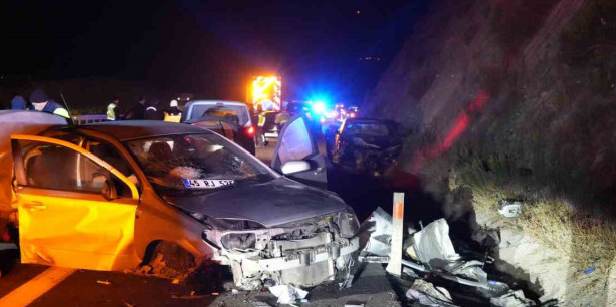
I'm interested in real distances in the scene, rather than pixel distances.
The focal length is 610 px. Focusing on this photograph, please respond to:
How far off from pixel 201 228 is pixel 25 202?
6.75ft

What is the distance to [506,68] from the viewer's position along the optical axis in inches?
696

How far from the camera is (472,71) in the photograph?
21.1m

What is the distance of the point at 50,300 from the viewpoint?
5429mm

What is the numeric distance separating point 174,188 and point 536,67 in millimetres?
12369

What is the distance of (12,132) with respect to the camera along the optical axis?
7245 mm

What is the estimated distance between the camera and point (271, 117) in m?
24.4

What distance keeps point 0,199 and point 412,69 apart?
2544 cm

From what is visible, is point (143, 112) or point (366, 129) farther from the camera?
point (366, 129)

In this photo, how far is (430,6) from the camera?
33372mm

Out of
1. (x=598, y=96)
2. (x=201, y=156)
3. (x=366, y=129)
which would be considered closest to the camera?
(x=201, y=156)

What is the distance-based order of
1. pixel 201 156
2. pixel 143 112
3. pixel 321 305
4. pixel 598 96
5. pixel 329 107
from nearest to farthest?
pixel 321 305
pixel 201 156
pixel 598 96
pixel 143 112
pixel 329 107

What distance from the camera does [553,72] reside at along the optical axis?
14357 mm

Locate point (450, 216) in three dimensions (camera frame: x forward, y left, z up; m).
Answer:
(9.58, -2.24, -0.99)

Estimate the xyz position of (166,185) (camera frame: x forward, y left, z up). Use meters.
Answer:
(5.74, 1.35, -0.30)

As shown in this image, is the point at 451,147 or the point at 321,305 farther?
the point at 451,147

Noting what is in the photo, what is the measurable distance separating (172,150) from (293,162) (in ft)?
4.50

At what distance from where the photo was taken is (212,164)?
259 inches

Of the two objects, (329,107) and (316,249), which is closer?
(316,249)

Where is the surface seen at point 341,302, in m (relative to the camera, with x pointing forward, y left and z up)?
(5.40, -0.30, -1.34)

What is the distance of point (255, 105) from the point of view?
98.8 feet

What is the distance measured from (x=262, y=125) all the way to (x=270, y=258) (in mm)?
17174

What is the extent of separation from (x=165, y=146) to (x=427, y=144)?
11638 mm
